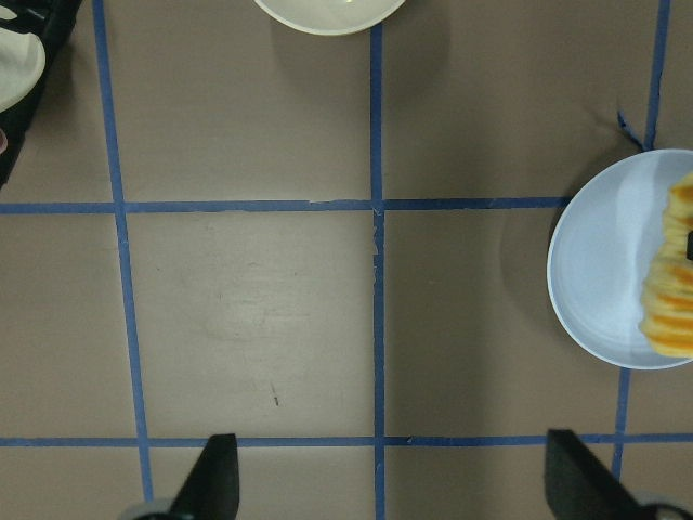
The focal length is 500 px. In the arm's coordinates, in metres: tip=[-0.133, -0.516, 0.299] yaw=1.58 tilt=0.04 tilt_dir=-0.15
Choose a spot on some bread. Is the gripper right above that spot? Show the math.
Bread: pixel (667, 291)
Going straight down, the gripper lands at: (367, 271)
Error right in the image ~ 0.250 m
Error up in the image ~ -0.014 m
Image right, in the arm's axes = (cos(yaw), sin(yaw)) = (cos(1.58), sin(1.58)) = (-0.009, 1.000)
Image up, in the arm's axes = (-sin(yaw), cos(yaw)) = (-1.000, -0.009)
Move = error right * image right + error up * image up = 0.250 * (-0.009, 1.000) + (-0.014) * (-1.000, -0.009) = (0.012, 0.250) m
New position = tip + move = (-0.133, -0.516) + (0.012, 0.250) = (-0.121, -0.266) m
Length of the move = sqrt(0.012**2 + 0.250**2) = 0.250 m
Lined up (within 0.02 m)? 0.250 >= 0.02, so no
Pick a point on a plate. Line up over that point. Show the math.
Plate: pixel (607, 238)
Going straight down, the gripper lands at: (367, 271)
Error right in the image ~ 0.222 m
Error up in the image ~ 0.026 m
Image right, in the arm's axes = (cos(yaw), sin(yaw)) = (cos(1.58), sin(1.58)) = (-0.009, 1.000)
Image up, in the arm's axes = (-sin(yaw), cos(yaw)) = (-1.000, -0.009)
Move = error right * image right + error up * image up = 0.222 * (-0.009, 1.000) + 0.026 * (-1.000, -0.009) = (-0.028, 0.222) m
New position = tip + move = (-0.133, -0.516) + (-0.028, 0.222) = (-0.161, -0.294) m
Length of the move = sqrt((-0.028)**2 + 0.222**2) = 0.224 m
Lined up already (within 0.02 m)? 0.224 >= 0.02, so no
